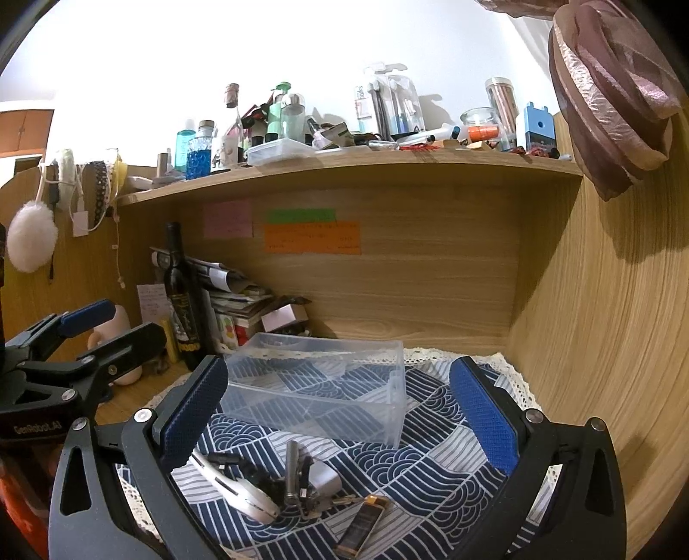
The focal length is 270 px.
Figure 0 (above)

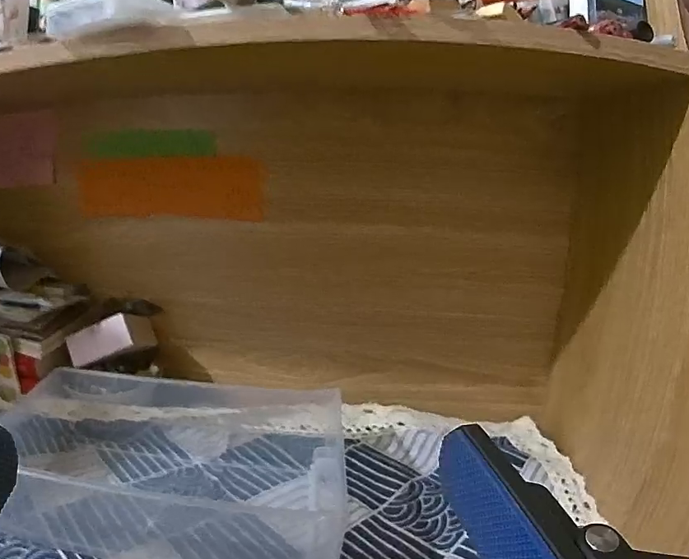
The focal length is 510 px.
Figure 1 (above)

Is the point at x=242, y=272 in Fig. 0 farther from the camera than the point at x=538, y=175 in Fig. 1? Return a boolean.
True
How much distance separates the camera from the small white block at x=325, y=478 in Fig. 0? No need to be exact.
21 centimetres
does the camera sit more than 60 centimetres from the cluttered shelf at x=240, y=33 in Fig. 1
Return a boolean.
False
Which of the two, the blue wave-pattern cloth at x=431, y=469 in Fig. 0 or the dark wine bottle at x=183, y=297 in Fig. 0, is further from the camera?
The dark wine bottle
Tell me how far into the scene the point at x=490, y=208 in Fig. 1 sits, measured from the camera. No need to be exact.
49 centimetres
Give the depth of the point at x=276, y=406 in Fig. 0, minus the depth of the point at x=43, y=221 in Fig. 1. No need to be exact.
-20 centimetres
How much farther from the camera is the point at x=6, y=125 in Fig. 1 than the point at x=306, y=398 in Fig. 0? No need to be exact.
18 centimetres
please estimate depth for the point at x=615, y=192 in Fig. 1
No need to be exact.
38 centimetres
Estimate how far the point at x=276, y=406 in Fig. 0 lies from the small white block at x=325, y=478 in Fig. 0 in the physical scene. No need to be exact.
12 centimetres
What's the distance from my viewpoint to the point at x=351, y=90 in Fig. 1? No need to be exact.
46 centimetres
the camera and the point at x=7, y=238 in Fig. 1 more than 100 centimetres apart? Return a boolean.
False
